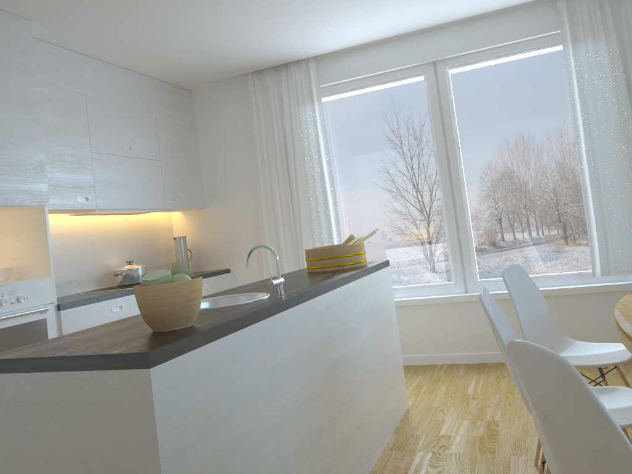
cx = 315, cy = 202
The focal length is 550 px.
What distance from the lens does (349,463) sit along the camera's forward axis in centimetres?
241

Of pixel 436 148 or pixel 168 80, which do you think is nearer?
pixel 436 148

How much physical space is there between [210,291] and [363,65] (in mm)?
2370

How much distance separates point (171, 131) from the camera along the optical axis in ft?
16.2

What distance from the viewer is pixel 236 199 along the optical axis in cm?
513

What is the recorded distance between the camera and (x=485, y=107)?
14.5 ft

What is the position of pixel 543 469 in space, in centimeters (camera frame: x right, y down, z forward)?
(85, 99, 203)

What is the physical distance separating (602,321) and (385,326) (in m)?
1.85

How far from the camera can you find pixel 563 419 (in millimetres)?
1083

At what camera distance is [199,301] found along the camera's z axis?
1665 mm

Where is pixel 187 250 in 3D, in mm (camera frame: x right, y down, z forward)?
(-1247, 465, 5320)

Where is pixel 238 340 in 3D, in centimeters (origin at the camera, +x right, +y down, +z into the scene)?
(-24, 43, 170)

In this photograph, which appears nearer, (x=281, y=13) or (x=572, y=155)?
(x=281, y=13)

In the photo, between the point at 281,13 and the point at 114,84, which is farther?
the point at 114,84

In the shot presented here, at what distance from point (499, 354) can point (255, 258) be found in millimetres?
2246

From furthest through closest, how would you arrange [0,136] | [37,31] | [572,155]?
[572,155] > [37,31] > [0,136]

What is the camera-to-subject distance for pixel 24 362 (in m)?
1.46

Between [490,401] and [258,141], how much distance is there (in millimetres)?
2886

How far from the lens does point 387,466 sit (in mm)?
2680

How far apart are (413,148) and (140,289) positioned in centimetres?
338

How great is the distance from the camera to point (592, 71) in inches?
156

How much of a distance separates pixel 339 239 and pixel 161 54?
2.08 meters

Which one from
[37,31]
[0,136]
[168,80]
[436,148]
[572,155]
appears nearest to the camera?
[0,136]
